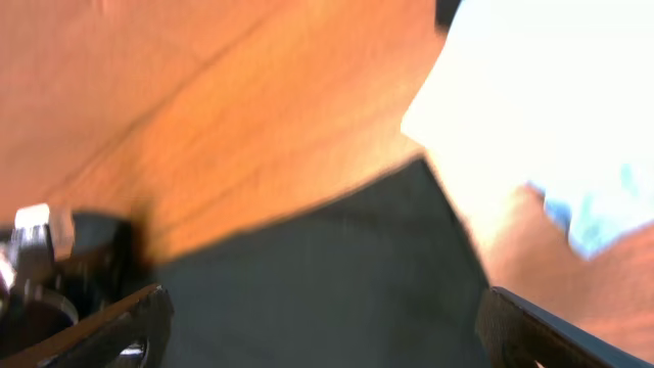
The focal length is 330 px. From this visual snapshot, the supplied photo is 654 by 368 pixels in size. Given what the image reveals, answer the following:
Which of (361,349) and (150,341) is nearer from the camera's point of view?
(150,341)

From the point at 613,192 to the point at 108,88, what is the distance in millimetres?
509

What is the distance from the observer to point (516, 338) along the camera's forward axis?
7.8 cm

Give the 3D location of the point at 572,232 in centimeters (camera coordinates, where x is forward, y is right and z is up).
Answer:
(22.2, 16.8, -3.4)

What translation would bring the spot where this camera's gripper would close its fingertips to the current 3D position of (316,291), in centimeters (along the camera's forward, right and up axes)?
(21.4, -0.7, -6.7)

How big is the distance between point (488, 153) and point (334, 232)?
0.145 meters

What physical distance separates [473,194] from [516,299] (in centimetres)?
18.7

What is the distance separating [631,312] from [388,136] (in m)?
0.201

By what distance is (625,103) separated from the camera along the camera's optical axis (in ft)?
0.706

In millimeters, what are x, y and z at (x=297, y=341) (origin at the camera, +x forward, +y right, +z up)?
(312, -25, -151)

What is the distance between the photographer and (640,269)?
20.5 centimetres

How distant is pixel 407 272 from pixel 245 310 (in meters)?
0.177

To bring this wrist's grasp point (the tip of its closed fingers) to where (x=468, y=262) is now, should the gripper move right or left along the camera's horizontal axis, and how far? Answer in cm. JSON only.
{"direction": "right", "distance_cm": 11.0}

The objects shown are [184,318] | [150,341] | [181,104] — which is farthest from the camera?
[181,104]

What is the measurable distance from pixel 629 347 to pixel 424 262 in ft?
0.428

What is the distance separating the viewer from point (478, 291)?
0.246m

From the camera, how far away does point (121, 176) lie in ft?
1.553

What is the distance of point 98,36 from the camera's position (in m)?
0.356

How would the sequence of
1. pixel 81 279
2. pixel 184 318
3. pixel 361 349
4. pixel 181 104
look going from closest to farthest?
pixel 361 349 < pixel 81 279 < pixel 184 318 < pixel 181 104

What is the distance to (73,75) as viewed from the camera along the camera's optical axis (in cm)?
38.6

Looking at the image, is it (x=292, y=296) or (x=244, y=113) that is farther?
(x=244, y=113)

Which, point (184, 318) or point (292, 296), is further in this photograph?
point (184, 318)

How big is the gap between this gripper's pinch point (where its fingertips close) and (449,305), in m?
0.195

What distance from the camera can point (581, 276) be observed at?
21.8 centimetres

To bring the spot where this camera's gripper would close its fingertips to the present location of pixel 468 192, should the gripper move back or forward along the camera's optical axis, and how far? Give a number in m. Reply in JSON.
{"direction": "forward", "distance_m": 0.161}

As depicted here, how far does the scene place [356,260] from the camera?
0.962 feet

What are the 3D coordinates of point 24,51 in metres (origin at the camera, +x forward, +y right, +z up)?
(0.357, -0.326, 0.142)
